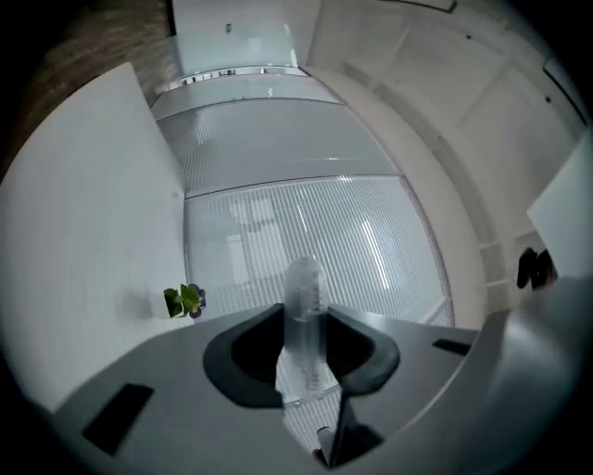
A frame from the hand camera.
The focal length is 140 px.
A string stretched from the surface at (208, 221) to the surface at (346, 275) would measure 0.667 metres.
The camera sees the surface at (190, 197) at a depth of 0.575 metres.
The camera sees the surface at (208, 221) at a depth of 0.563 metres.
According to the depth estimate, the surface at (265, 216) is 0.619 metres from the camera.
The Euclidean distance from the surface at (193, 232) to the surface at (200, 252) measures 0.104 metres.
